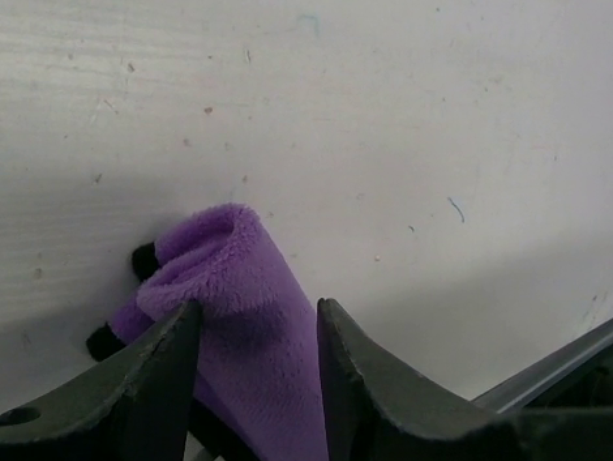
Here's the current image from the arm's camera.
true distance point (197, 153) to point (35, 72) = 6.2 centimeters
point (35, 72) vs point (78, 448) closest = point (78, 448)
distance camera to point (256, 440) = 18.6 centimeters
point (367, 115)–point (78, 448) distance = 21.9 centimeters
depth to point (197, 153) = 19.3 centimeters
